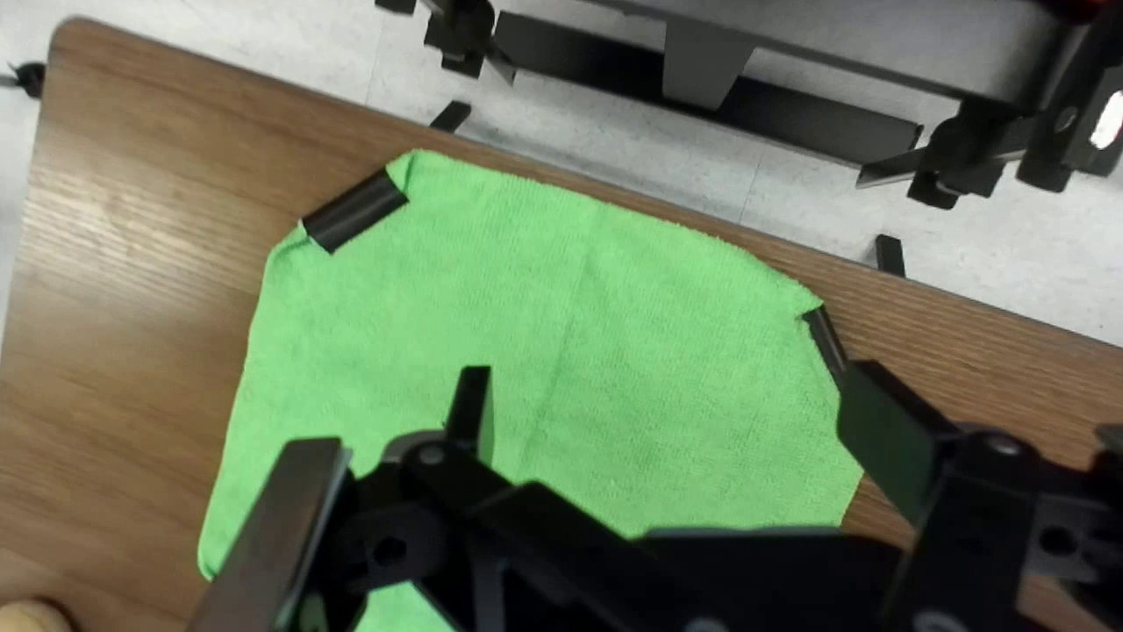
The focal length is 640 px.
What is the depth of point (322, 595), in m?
0.09
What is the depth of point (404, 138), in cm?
30.3
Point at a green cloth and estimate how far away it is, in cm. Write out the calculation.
Position in the image: (664, 393)
Edges: (244, 370), (804, 322)
Size in the image = sqrt((804 - 244)^2 + (370 - 322)^2) = 562 px
True size: about 27.2 cm
Depth = focal length * true size / size in the image = 640 * 27.2 / 562 = 31.0 cm
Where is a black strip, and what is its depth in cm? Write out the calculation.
Position in the image: (372, 198)
Edges: (312, 238), (394, 184)
Size in the image = sqrt((394 - 312)^2 + (238 - 184)^2) = 98 px
True size: about 4.8 cm
Depth = focal length * true size / size in the image = 640 * 4.8 / 98 = 31.3 cm
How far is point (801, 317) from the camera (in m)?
0.28
